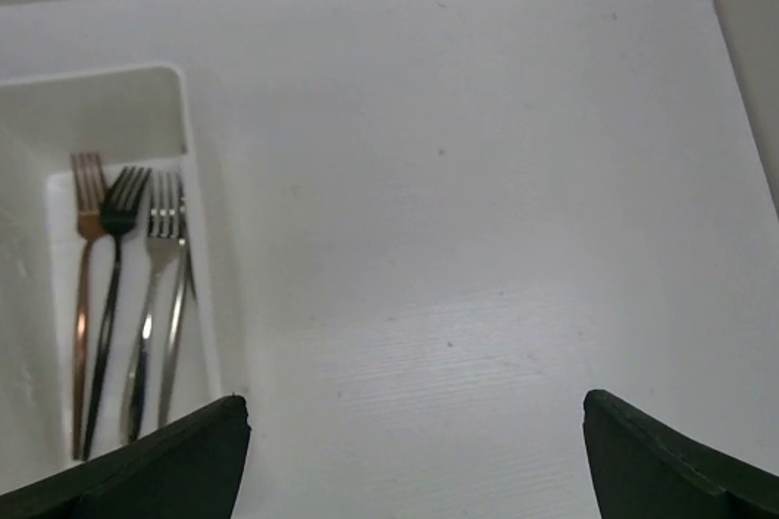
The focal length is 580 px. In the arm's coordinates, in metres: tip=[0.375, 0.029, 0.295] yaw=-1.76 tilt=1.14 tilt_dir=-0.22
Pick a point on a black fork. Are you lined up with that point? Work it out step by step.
Black fork: pixel (124, 197)
Spot straight below the gripper: (405, 456)
Gap right in the picture ≈ -0.209 m
Gap up in the picture ≈ 0.187 m
Picture right, in the arm's axes = (cos(yaw), sin(yaw)) = (cos(-1.76), sin(-1.76)) = (-0.188, -0.982)
Picture up, in the arm's axes = (-sin(yaw), cos(yaw)) = (0.982, -0.188)
Move = gap right × picture right + gap up × picture up = -0.209 × (-0.188, -0.982) + 0.187 × (0.982, -0.188) = (0.223, 0.170) m
Goal = tip + move = (0.375, 0.029) + (0.223, 0.170) = (0.598, 0.199) m
Distance to move = √(0.223² + 0.170²) = 0.280 m
Lined up (within 0.02 m)? 0.280 ≥ 0.02, so no
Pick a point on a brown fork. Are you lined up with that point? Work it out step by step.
Brown fork: pixel (87, 165)
Spot straight below the gripper: (405, 456)
Gap right in the picture ≈ -0.237 m
Gap up in the picture ≈ 0.210 m
Picture right, in the arm's axes = (cos(yaw), sin(yaw)) = (cos(-1.76), sin(-1.76)) = (-0.188, -0.982)
Picture up, in the arm's axes = (-sin(yaw), cos(yaw)) = (0.982, -0.188)
Move = gap right × picture right + gap up × picture up = -0.237 × (-0.188, -0.982) + 0.210 × (0.982, -0.188) = (0.251, 0.193) m
Goal = tip + move = (0.375, 0.029) + (0.251, 0.193) = (0.626, 0.222) m
Distance to move = √(0.251² + 0.193²) = 0.317 m
Lined up (within 0.02 m)? 0.317 ≥ 0.02, so no
